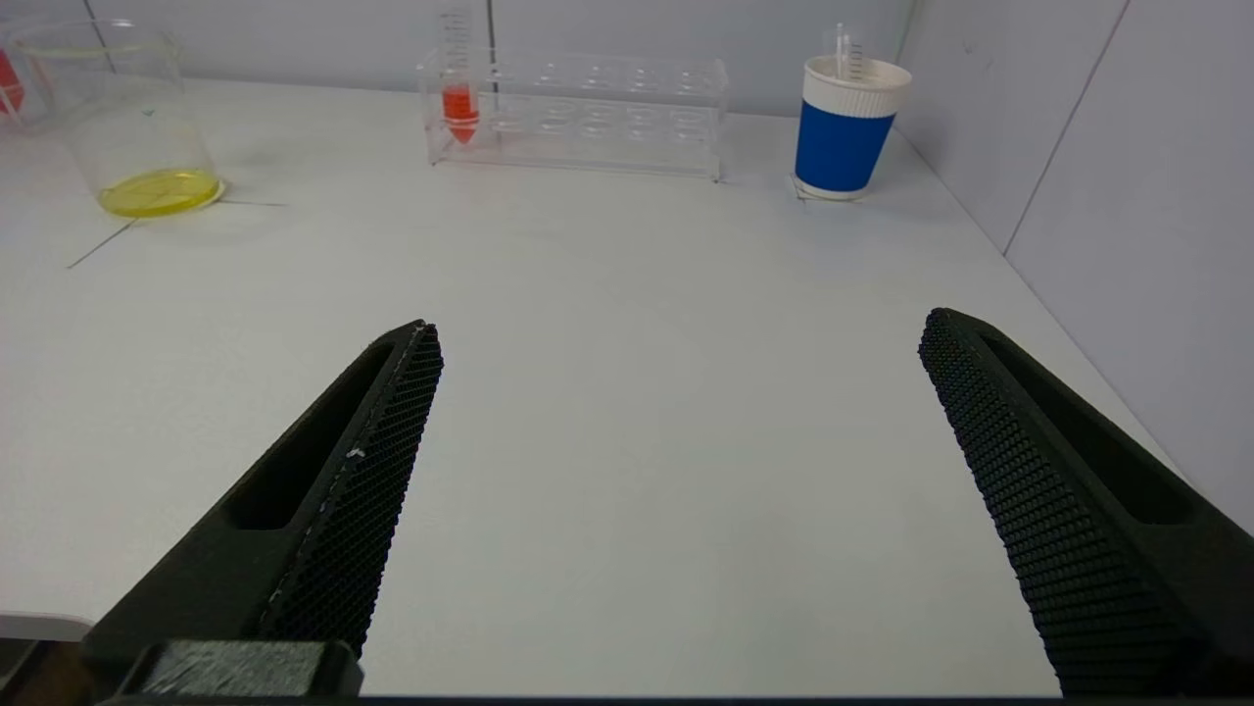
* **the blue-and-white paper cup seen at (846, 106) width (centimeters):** 6.3
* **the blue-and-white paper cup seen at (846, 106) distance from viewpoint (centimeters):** 44.9
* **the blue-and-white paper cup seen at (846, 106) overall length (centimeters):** 9.0
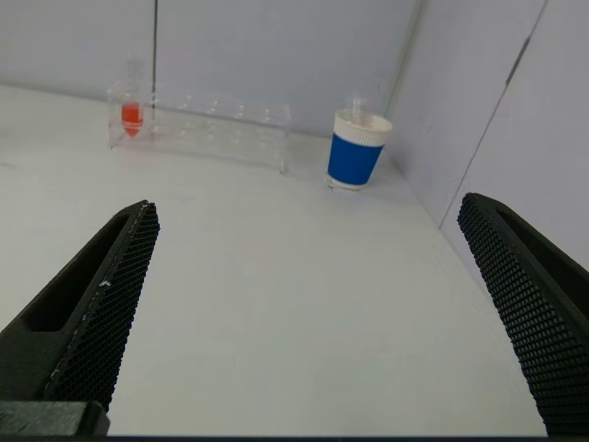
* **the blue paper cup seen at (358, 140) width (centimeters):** 6.2
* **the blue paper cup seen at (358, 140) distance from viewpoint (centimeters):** 50.3
